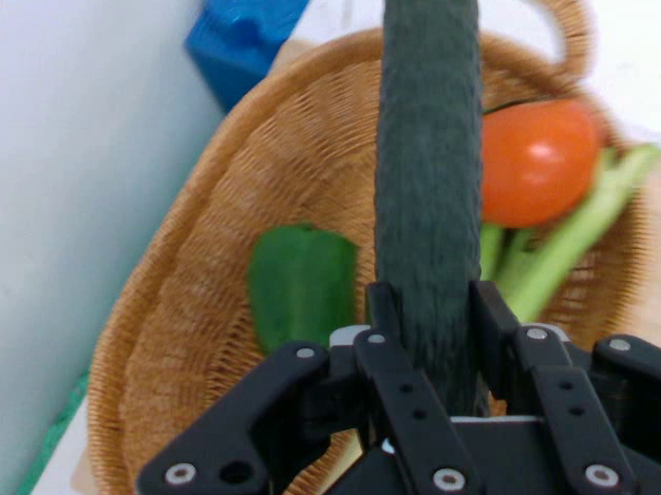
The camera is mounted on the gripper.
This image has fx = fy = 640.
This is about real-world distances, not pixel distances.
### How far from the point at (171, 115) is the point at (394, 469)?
Somewhere around 605 mm.

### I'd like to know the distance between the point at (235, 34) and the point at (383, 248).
Best guess: 488 mm.

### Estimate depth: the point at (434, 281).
Approximately 182 mm.

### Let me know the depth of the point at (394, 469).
Approximately 106 mm.

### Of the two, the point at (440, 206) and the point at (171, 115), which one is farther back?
The point at (171, 115) is the farther one.

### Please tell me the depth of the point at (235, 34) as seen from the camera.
The depth is 621 mm.

